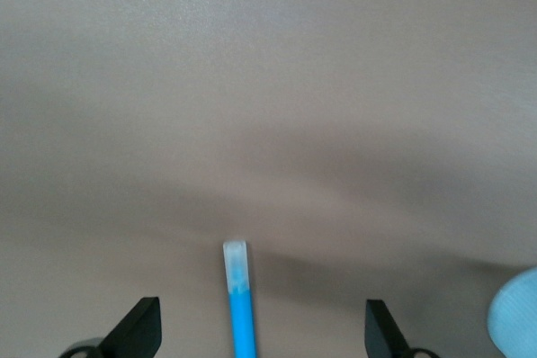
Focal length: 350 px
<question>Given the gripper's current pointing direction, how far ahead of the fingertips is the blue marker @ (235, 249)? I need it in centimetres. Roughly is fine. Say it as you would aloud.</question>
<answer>Eight centimetres.</answer>
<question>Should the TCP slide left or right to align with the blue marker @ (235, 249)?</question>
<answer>Left.</answer>
